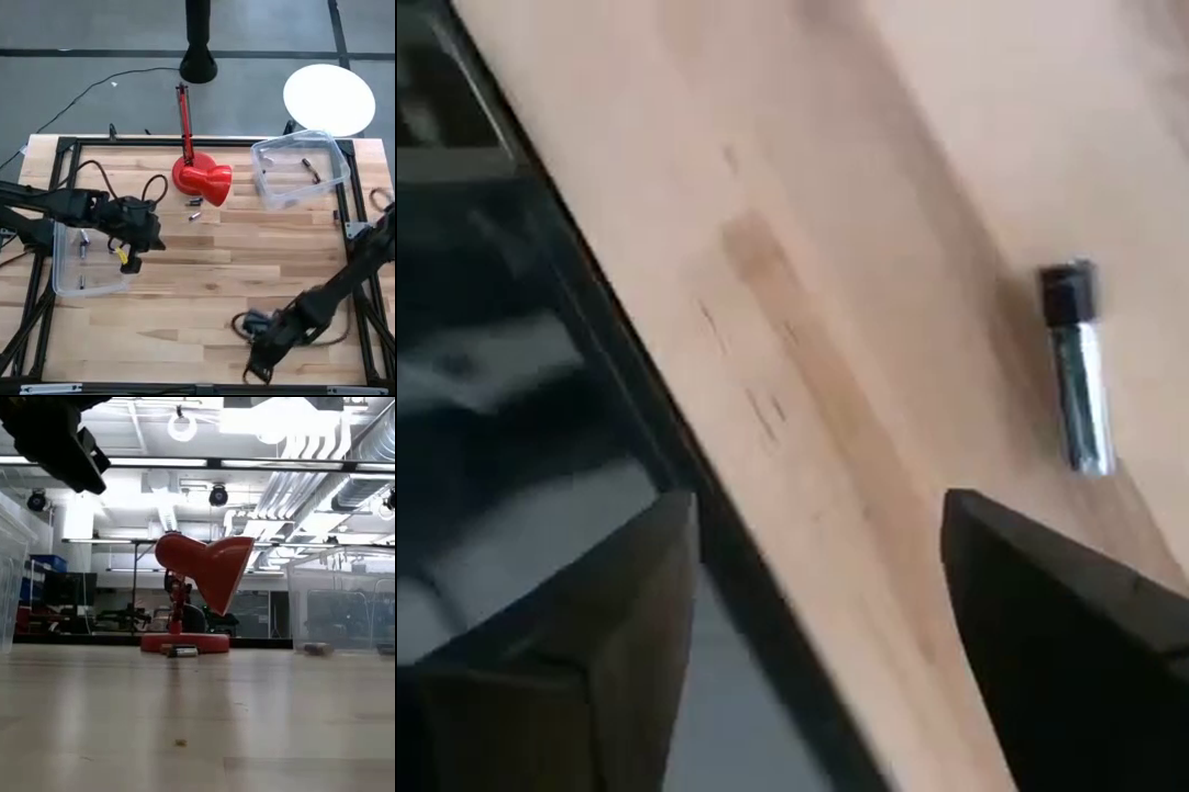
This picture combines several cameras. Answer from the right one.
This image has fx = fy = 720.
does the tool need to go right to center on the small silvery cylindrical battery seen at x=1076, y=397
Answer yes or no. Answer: Yes.
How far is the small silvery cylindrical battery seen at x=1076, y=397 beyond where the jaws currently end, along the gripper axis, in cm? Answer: About 4.5 cm along the axis.
